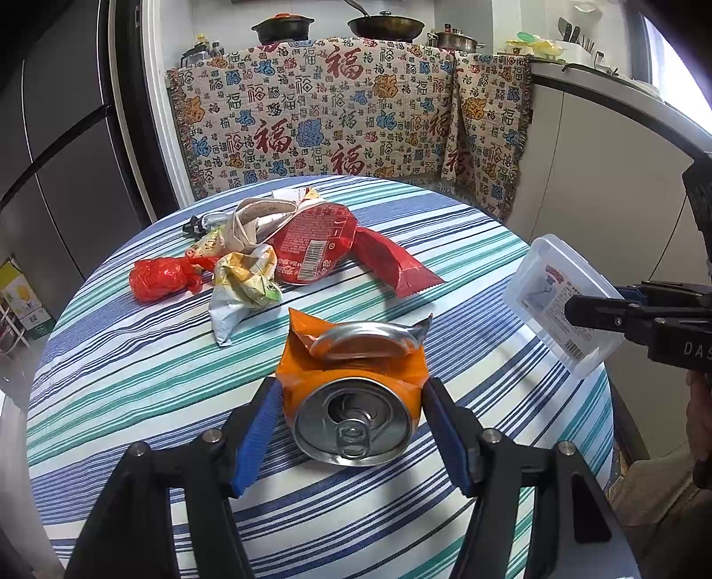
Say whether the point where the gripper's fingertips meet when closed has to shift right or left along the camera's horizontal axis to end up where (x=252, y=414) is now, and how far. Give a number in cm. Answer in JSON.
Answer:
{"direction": "left", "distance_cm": 3.4}

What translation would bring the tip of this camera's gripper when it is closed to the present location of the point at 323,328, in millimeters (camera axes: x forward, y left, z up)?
(10, 14, 24)

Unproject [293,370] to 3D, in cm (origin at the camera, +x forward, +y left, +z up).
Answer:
(12.7, 2.7, -3.1)

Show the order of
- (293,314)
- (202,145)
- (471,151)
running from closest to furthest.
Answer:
(293,314)
(202,145)
(471,151)

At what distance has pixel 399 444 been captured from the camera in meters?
0.110

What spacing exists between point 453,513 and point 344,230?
0.727ft

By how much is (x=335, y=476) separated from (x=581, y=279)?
0.186 meters

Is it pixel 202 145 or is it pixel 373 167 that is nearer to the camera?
pixel 202 145

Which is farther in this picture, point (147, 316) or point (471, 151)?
point (471, 151)

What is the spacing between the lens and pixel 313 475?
0.439ft

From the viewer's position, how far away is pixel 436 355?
190mm

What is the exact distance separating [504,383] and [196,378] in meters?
0.228

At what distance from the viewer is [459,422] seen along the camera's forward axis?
0.273ft

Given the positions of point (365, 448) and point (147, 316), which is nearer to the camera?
point (365, 448)

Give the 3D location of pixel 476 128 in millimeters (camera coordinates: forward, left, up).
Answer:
(708, -432, 612)

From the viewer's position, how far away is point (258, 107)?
635 millimetres

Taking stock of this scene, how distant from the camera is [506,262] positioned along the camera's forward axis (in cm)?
27.0

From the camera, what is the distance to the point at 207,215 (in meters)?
0.297

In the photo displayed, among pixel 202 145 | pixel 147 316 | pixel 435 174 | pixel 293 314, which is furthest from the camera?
pixel 435 174

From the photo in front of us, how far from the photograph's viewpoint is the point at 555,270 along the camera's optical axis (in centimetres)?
13.2

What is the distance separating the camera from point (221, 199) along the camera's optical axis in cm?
41.8

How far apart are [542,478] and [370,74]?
3.239ft

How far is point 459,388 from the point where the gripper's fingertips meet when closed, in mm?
87

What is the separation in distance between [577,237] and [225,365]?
849mm

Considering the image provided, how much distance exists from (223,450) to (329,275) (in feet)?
0.671

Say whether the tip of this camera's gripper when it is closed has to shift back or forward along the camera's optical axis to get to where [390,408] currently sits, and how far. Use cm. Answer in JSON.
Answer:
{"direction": "back", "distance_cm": 2.9}

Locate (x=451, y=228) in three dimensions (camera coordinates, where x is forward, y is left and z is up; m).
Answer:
(0.321, -0.131, 0.101)
